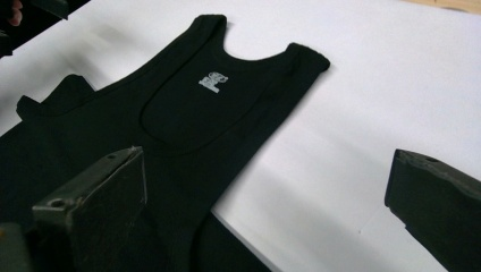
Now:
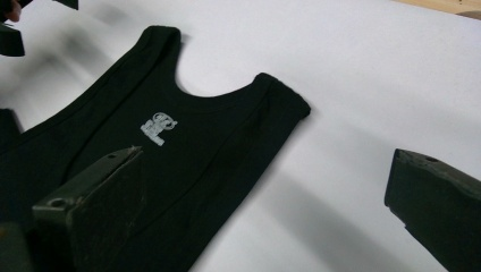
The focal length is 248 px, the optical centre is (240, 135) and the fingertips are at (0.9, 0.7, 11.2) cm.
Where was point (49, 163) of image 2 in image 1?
[126, 108]
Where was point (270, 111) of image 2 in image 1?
[300, 67]
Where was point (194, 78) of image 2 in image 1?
[239, 49]
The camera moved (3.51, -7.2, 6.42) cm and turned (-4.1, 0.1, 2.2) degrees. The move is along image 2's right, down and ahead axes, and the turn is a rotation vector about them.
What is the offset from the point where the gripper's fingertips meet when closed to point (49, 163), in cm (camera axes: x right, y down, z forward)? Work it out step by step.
Match in image 1: (126, 108)
Lens distortion: small
With the camera's turn undone = (126, 108) rotated by (4.1, -0.1, -2.2) degrees = (123, 94)
Parallax in x = 123 − 49 = 74 px
Pixels from centre = 123 − 240 = -117 px
Depth = (focal length × move right − pixels from centre × move ahead) / parallax = (248 × 3.51 − (-117) × 6.42) / 74 = (870.48 − (-751.14)) / 74 = 1621.62 / 74 = 21.9 cm
Right of the camera ≈ -17.1 cm
Down from the camera ≈ 2.5 cm
From the fingertips = (right, down, depth) − fingertips = (-17.1, 2.5, 21.9) − (0.9, 0.7, 11.2) = (-18.0, 1.8, 10.7) cm
Between the fingers? no
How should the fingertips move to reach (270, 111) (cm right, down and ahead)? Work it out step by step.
Match in image 1: (300, 67)
Lens distortion: small
With the camera's turn undone = (300, 67) rotated by (4.1, -0.1, -2.2) degrees = (298, 45)
Parallax in y = 45 − 111 = -66 px
Pixels from centre = 45 − 135 = -90 px
Depth = (focal length × move down − pixels from centre × move ahead) / parallax = (248 × (-7.2) − (-90) × 6.42) / (-66) = (-1785.6 − (-577.8)) / (-66) = -1207.8 / (-66) = 18.3 cm
Right of the camera = (x − centre x) × depth / focal length = (270 − 240) × 18.3 / 248 = 2.2 cm
Down from the camera = (y − centre y) × depth / focal length = (111 − 135) × 18.3 / 248 = -1.8 cm
From the fingertips = (right, down, depth) − fingertips = (2.2, -1.8, 18.3) − (0.9, 0.7, 11.2) = (1.3, -2.5, 7.1) cm
Between the fingers? no
